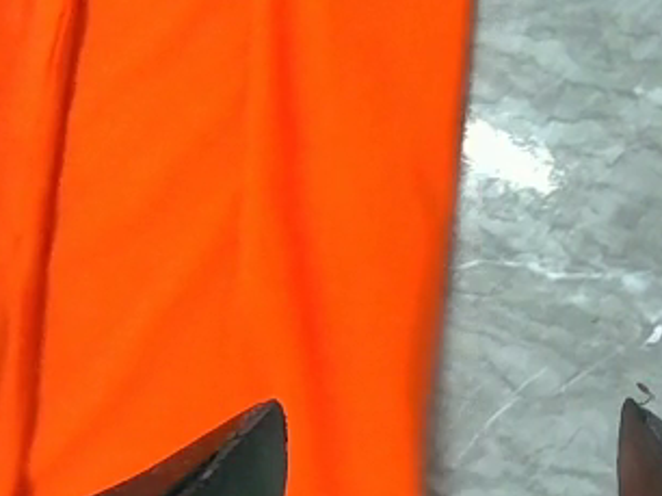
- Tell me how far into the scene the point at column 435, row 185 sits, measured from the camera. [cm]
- It's 31.6 centimeters away.
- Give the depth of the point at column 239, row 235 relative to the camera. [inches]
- Its depth is about 13.5 inches.
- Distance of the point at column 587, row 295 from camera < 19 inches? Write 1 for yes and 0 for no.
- 1
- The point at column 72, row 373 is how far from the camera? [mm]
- Looks like 372 millimeters.
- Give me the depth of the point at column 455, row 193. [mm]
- It's about 315 millimeters away.
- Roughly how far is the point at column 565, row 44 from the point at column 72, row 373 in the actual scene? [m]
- Around 0.238 meters.
